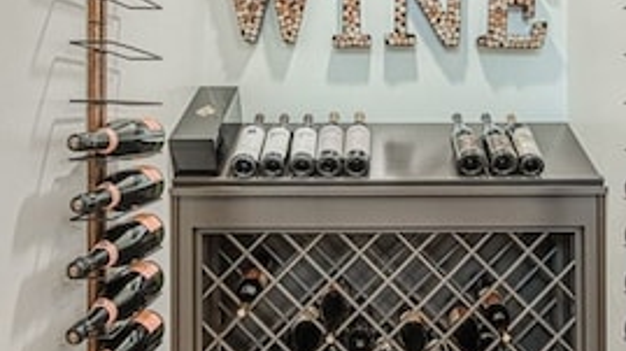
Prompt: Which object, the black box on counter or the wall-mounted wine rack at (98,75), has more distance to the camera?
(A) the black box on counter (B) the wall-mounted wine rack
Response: A

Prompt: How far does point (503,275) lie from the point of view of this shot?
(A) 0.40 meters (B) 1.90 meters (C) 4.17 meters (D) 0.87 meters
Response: B

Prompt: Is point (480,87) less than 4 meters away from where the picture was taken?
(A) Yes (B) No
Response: A

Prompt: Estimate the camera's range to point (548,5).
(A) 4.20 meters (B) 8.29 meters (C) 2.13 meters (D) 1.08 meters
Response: C

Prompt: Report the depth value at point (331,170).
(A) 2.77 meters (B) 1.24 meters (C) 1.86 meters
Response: C

